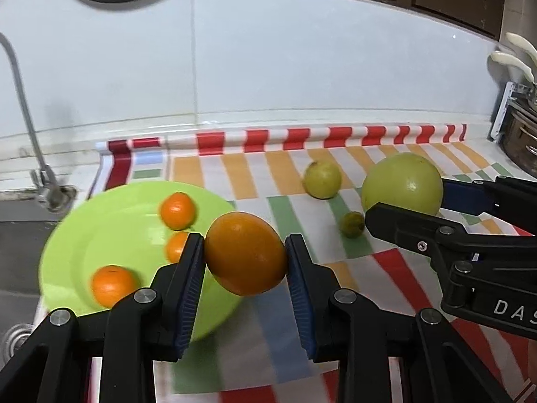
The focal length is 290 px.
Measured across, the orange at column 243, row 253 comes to 31 millimeters.
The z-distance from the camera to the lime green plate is 303 millimeters.
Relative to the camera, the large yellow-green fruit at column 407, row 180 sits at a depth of 140 millimeters.
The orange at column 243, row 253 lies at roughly 108 millimeters from the camera.
